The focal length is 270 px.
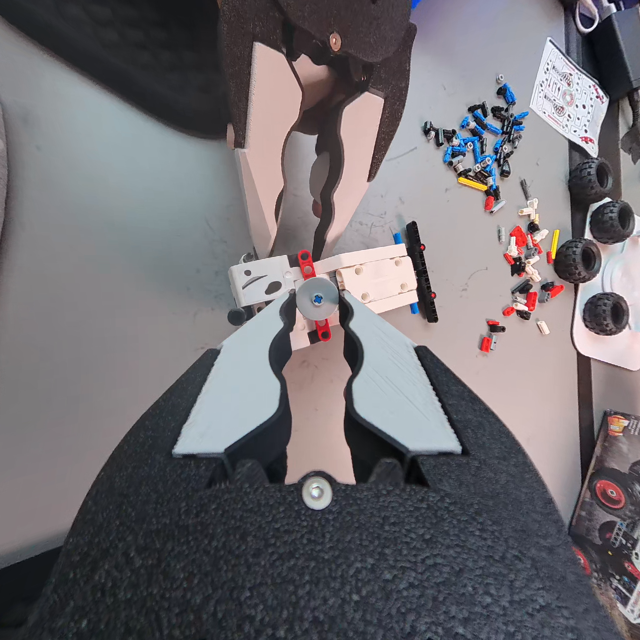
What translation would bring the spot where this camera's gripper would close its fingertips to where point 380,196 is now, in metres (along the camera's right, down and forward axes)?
(0.060, -0.108, 0.114)

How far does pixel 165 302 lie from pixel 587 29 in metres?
0.654

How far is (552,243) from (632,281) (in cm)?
15.4

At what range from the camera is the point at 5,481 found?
6.80 inches

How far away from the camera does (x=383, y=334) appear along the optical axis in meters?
0.102

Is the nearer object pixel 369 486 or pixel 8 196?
pixel 369 486

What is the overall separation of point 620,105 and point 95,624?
2.303 feet

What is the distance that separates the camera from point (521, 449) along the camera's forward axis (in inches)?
2.50

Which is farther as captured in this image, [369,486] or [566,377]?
[566,377]

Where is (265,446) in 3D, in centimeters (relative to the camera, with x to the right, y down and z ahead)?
(-1.4, 3.3, 6.9)

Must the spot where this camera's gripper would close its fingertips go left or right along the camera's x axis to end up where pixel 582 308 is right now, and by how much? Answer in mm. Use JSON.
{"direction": "right", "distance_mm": 346}

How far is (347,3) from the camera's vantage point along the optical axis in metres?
0.119

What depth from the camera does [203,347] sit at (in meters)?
0.213

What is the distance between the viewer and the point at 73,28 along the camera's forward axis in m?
0.175

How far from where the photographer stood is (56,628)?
3.9cm

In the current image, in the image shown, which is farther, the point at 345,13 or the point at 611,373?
the point at 611,373

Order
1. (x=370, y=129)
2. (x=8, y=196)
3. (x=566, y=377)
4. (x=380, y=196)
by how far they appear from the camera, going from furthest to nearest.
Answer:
(x=566, y=377), (x=380, y=196), (x=8, y=196), (x=370, y=129)

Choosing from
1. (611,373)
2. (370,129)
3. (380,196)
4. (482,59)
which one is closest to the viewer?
(370,129)

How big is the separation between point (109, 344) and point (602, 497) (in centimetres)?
54.8

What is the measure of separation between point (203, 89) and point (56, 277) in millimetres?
171

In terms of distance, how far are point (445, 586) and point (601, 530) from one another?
1.507ft

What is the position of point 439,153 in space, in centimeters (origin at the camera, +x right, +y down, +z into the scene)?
(12.9, -18.1, 29.2)

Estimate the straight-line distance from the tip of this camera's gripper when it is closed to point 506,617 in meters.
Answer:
0.130

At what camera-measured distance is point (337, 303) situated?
146 millimetres

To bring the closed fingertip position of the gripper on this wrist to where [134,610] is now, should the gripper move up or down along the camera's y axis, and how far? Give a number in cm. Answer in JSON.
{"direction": "down", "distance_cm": 5.6}

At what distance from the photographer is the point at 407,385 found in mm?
80

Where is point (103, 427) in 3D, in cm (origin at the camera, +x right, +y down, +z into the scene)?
(-15.3, 7.6, 19.0)
